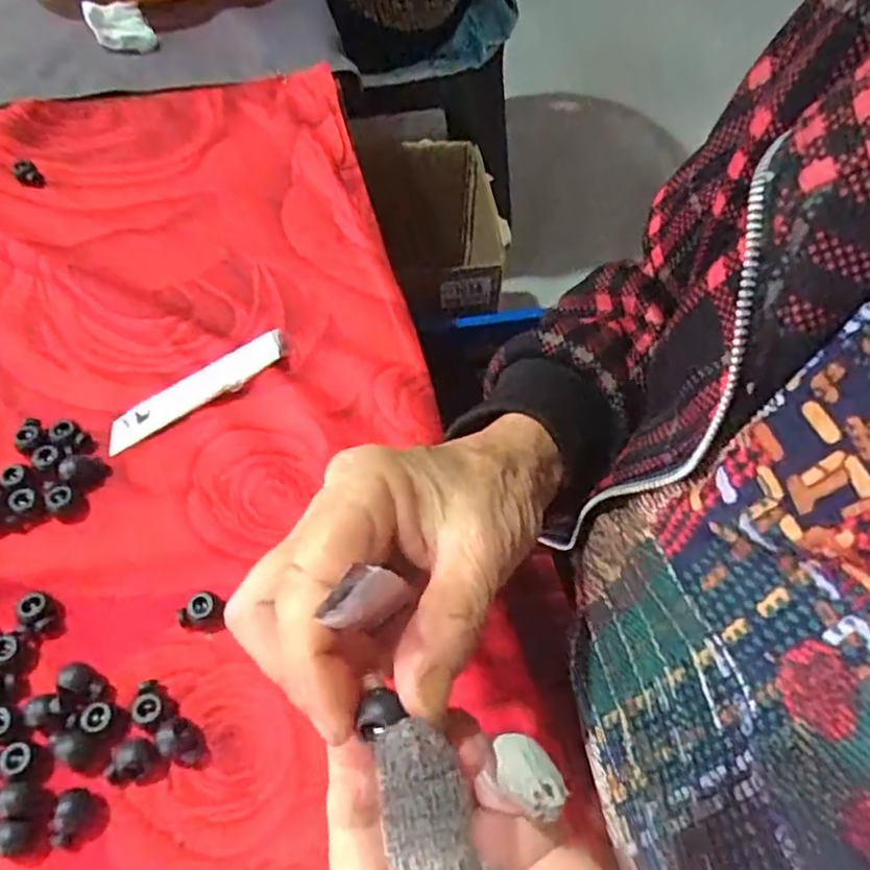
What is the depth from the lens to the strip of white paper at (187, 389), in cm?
36.9
